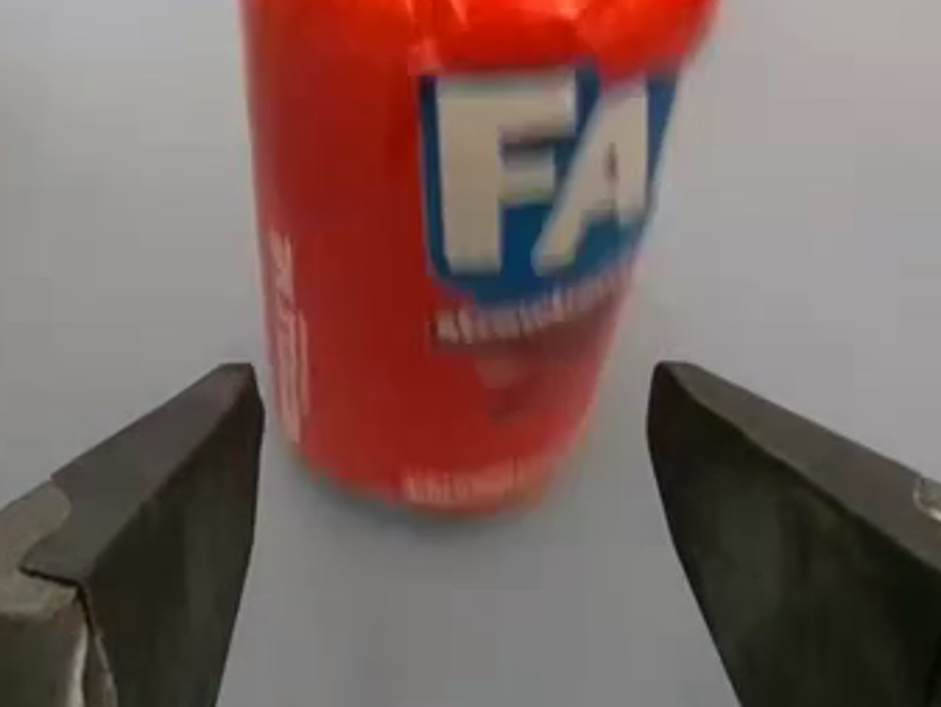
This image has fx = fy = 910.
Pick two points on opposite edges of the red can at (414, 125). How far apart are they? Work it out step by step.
True size ≈ 5.4 cm
Edges: (252, 125), (663, 125)
Size in pixels = 663 − 252 = 411 px
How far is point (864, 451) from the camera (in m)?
0.08
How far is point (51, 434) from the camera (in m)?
0.18
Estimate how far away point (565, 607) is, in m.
0.16
